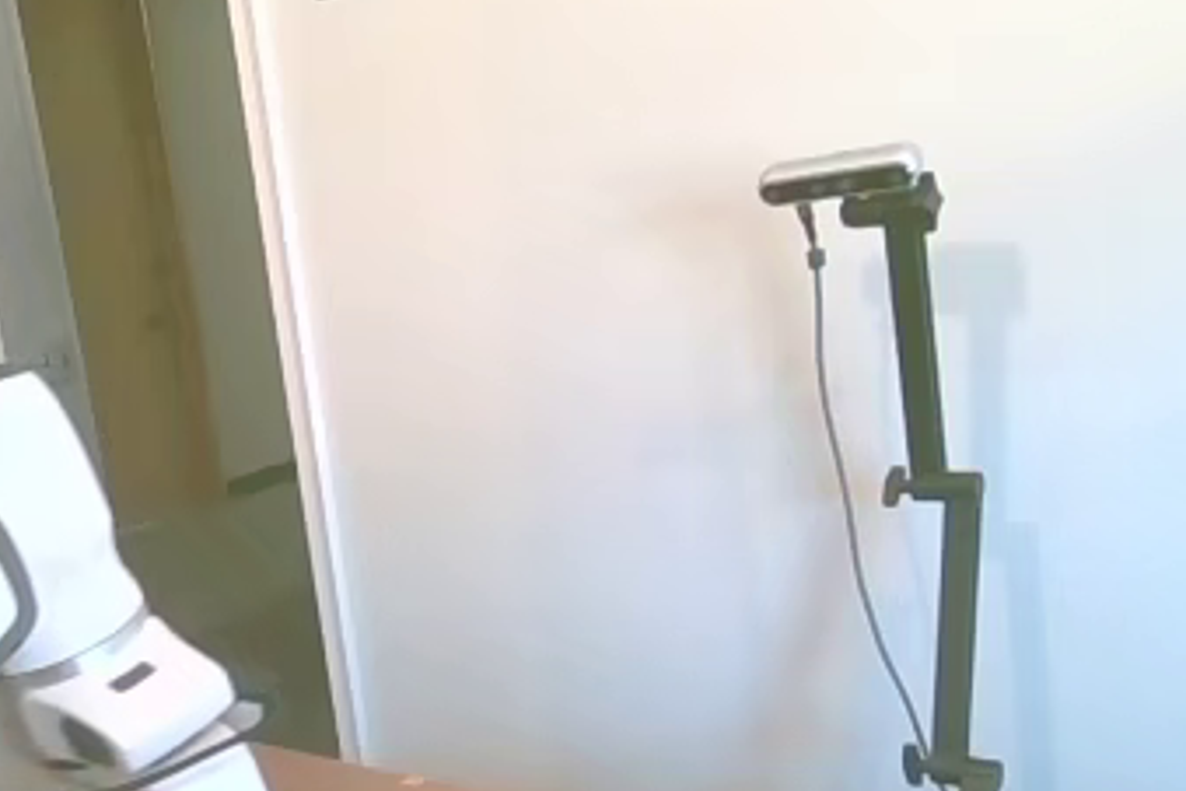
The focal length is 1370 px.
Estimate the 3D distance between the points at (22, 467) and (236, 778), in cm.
16.7
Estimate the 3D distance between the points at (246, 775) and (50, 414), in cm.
18.3
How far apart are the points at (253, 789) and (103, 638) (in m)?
0.098
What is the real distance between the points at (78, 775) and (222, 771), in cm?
11.5
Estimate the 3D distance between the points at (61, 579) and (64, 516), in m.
0.028
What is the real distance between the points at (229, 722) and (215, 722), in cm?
0.9
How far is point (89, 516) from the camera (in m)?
0.617
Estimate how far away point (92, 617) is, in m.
0.624
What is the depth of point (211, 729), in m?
0.626
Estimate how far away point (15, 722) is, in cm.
64.0
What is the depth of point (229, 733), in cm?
62.6
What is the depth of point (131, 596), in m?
0.642
